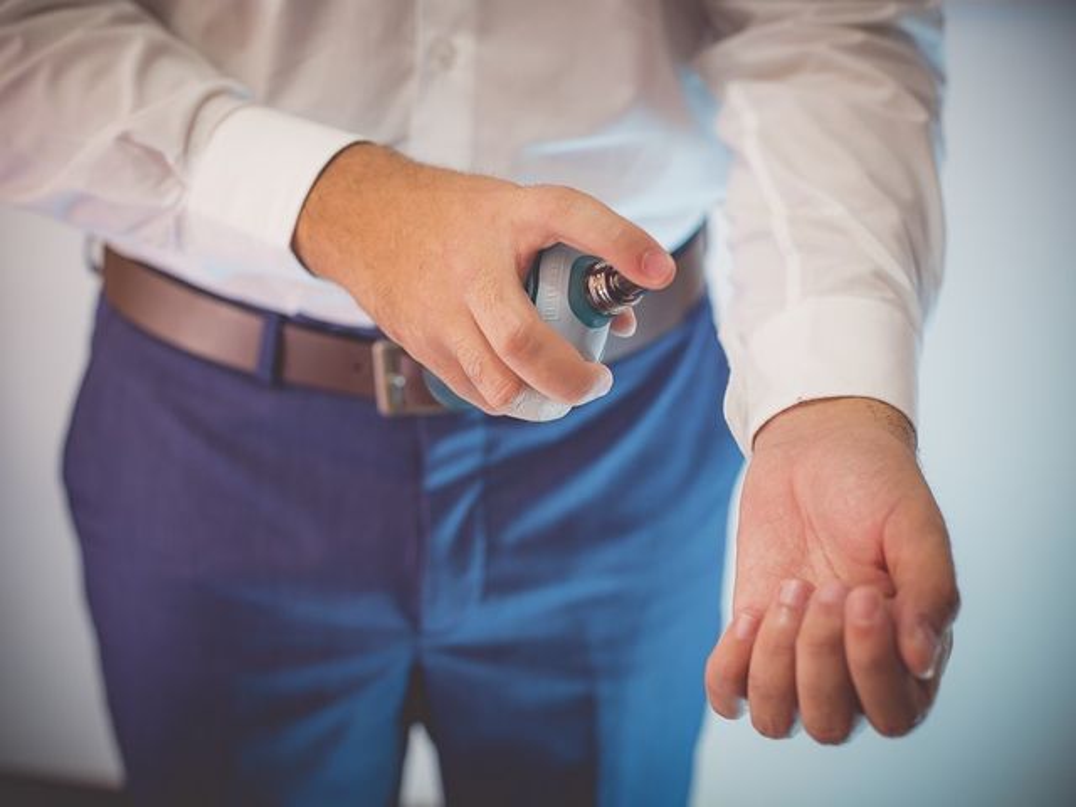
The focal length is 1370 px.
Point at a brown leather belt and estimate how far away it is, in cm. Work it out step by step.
Location: (325, 345)
Opposite edges: (128, 320), (683, 315)
Size in the image = √((683 - 128)² + (320 - 315)²) = 555 px
Real size ≈ 33.5 cm
Distance = focal length · real size / size in the image = 1370 · 33.5 / 555 = 82.7 cm
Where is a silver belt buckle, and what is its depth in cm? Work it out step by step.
Location: (395, 384)
Opposite edges: (375, 342), (412, 414)
Size in the image = √((412 - 375)² + (414 - 342)²) = 81 px
Real size ≈ 4.8 cm
Distance = focal length · real size / size in the image = 1370 · 4.8 / 81 = 81.2 cm
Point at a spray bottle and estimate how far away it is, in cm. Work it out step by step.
Location: (567, 313)
Opposite edges: (461, 411), (609, 264)
Size in the image = √((609 - 461)² + (411 - 264)²) = 209 px
Real size ≈ 9.3 cm
Distance = focal length · real size / size in the image = 1370 · 9.3 / 209 = 61.0 cm
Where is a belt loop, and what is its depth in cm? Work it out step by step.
Location: (269, 348)
Opposite edges: (268, 384), (273, 311)
Size in the image = √((273 - 268)² + (384 - 311)²) = 73 px
Real size ≈ 4.3 cm
Distance = focal length · real size / size in the image = 1370 · 4.3 / 73 = 80.7 cm
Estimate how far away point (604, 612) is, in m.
0.90
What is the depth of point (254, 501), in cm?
85.0
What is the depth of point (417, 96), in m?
0.78
